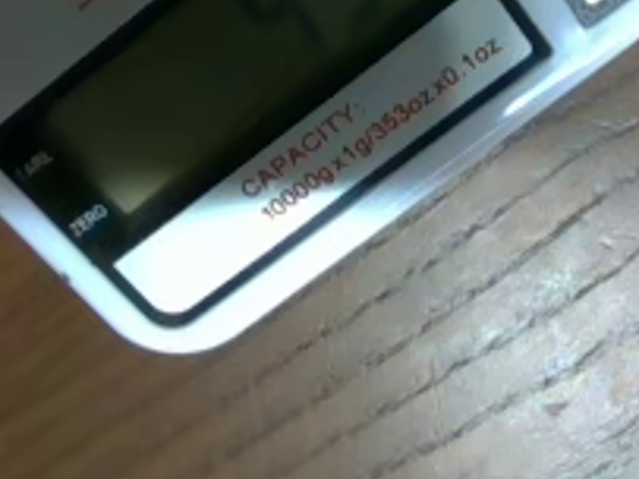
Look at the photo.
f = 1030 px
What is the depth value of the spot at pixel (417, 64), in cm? 13.8
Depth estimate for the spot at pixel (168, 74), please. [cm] 13.5
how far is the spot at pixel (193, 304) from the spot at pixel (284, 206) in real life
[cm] 2.0
